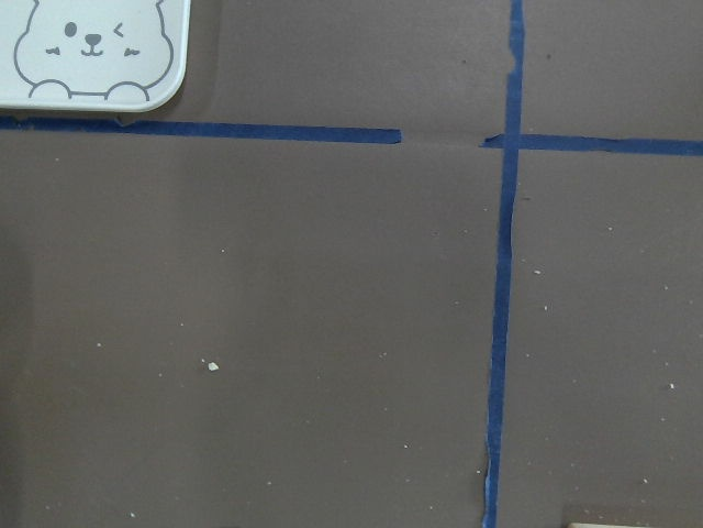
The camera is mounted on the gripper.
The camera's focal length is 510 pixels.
Measured from the camera, the point at (x=555, y=180) is 33.0 centimeters away.
Looking through the camera, the point at (x=646, y=350) is about 32.2 centimeters away.
Judging by eye, the point at (x=33, y=463) is 34.9 centimeters from the camera.
The distance from the point at (x=332, y=301) to the point at (x=688, y=190) is 24.0 centimeters.
